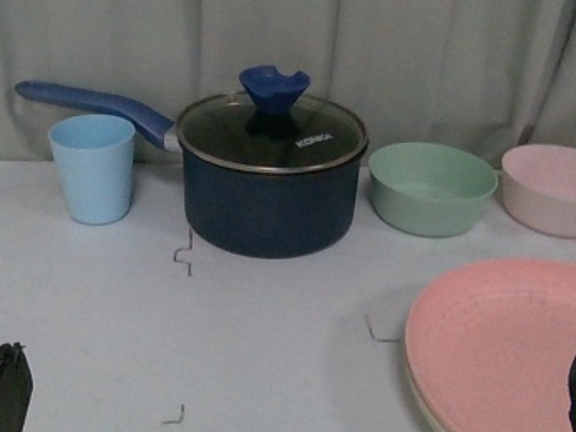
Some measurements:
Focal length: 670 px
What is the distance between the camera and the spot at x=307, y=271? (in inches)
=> Roughly 22.2 in.
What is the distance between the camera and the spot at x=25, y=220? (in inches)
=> Roughly 23.6 in.
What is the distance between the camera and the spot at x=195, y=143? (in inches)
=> Roughly 21.6 in.
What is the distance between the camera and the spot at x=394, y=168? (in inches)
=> Roughly 26.6 in.
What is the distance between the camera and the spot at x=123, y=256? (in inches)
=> Roughly 22.1 in.
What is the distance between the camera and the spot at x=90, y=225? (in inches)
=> Roughly 23.6 in.
